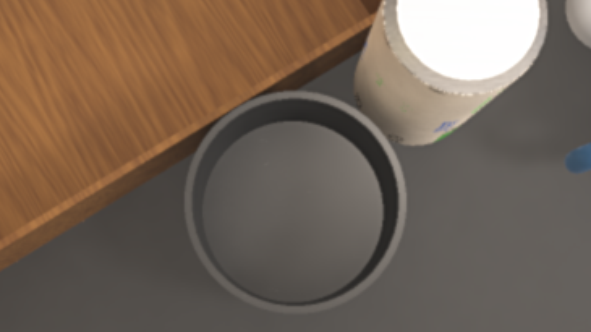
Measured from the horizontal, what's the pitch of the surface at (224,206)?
approximately 0 degrees
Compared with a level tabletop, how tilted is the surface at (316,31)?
approximately 0 degrees
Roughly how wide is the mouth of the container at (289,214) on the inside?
approximately 79 millimeters
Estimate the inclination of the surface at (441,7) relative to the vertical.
approximately 90 degrees
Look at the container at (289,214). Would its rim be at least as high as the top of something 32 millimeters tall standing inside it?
yes
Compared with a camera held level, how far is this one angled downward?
approximately 84 degrees
